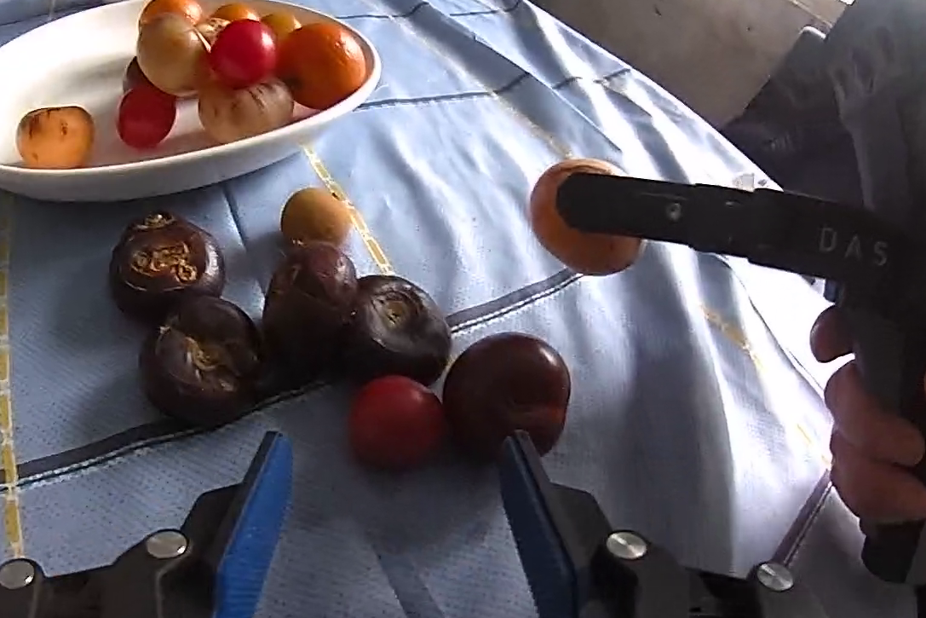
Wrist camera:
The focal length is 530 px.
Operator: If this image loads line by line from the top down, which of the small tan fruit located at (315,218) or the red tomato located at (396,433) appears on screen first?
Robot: The small tan fruit.
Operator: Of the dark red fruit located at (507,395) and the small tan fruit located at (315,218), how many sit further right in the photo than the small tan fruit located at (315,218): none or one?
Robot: One.
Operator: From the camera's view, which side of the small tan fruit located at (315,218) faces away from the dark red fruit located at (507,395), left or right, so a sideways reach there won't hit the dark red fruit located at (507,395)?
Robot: Left.
